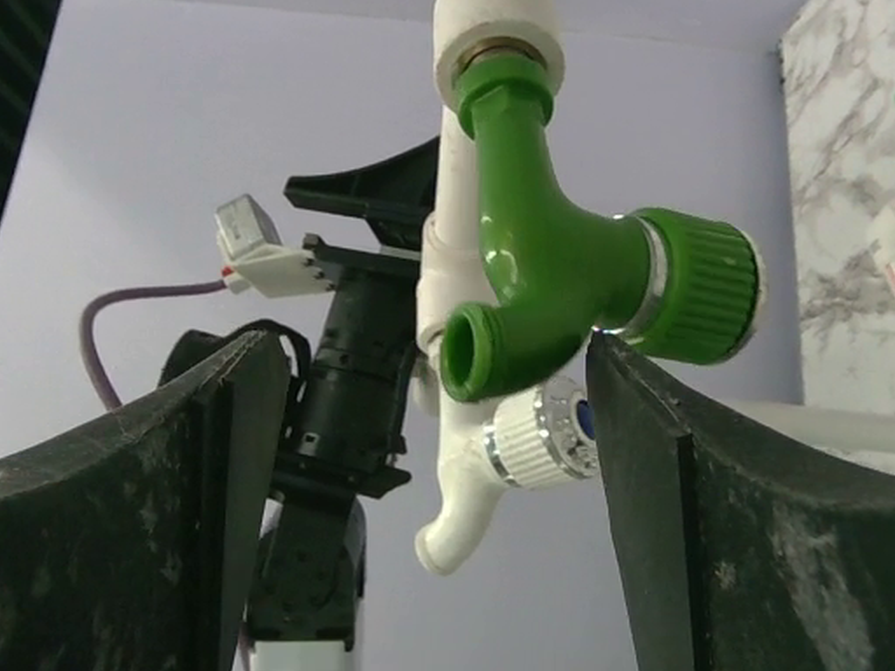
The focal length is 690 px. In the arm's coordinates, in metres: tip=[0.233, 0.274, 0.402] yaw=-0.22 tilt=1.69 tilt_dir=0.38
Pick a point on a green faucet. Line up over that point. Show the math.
Green faucet: pixel (549, 250)
Going straight down, the gripper lands at: (529, 365)
Gap right in the picture ≈ 0.025 m
Gap up in the picture ≈ 0.000 m
Picture right, in the arm's axes = (cos(yaw), sin(yaw)) = (cos(-0.22), sin(-0.22)) = (0.976, -0.218)
Picture up, in the arm's axes = (-sin(yaw), cos(yaw)) = (0.218, 0.976)
Move = gap right × picture right + gap up × picture up = 0.025 × (0.976, -0.218) + 0.000 × (0.218, 0.976) = (0.024, -0.005) m
New position = tip + move = (0.233, 0.274) + (0.024, -0.005) = (0.257, 0.269) m
Length of the move = √(0.024² + (-0.005)²) = 0.025 m
Lined up before moving (within 0.02 m)? 0.025 ≥ 0.02, so no
